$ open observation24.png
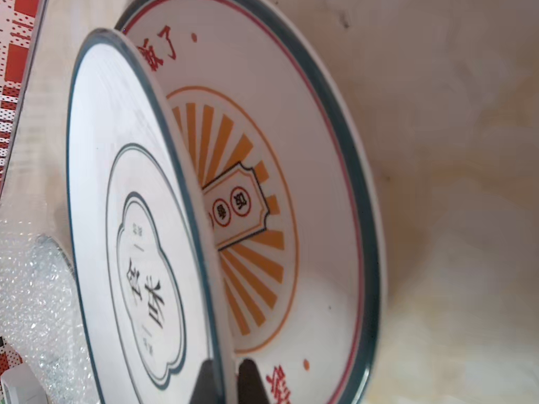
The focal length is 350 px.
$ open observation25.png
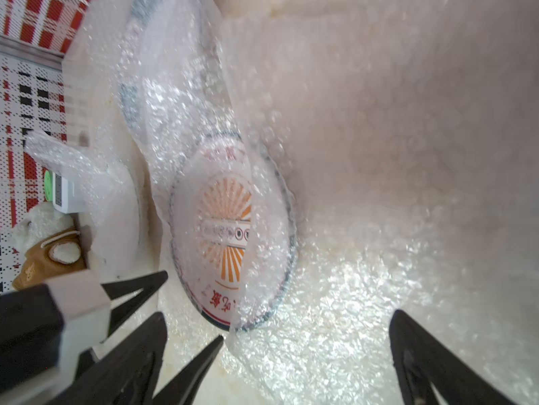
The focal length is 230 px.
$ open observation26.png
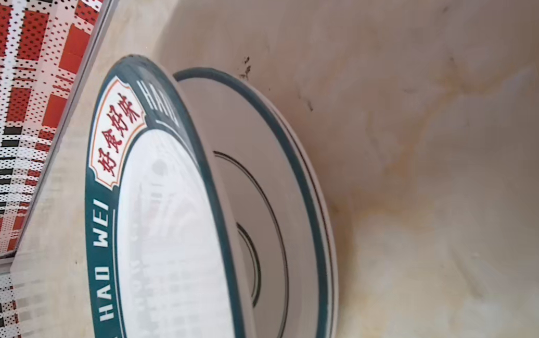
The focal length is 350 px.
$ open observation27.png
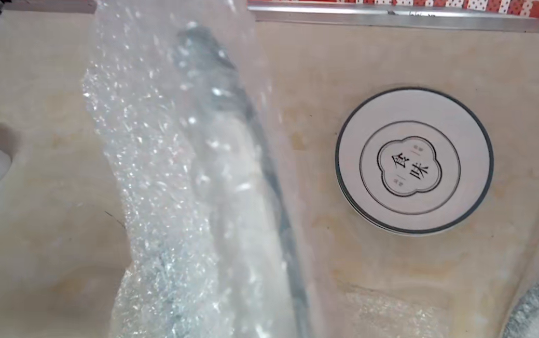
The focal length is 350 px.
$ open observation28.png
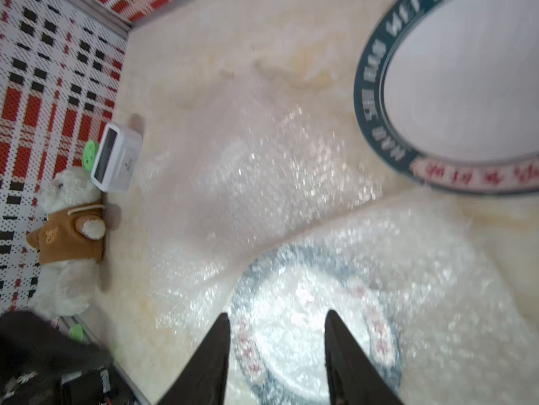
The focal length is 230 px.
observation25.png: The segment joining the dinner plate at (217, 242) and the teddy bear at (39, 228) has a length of 543mm.
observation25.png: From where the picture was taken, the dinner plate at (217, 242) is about 248mm away.
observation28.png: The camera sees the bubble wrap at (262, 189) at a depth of 310mm.
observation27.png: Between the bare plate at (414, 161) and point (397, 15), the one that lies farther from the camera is point (397, 15).
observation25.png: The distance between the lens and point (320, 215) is 176mm.
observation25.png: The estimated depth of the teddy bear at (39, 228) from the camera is 522mm.
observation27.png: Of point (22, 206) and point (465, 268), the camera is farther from point (22, 206).
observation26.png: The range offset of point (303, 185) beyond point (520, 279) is 34mm.
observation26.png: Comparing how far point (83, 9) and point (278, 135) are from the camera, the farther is point (83, 9).
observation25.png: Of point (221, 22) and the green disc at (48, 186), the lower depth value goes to point (221, 22).
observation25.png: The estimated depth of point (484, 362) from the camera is 123mm.
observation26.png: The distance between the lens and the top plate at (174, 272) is 164mm.
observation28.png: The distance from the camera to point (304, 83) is 301mm.
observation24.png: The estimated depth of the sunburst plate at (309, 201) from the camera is 110mm.
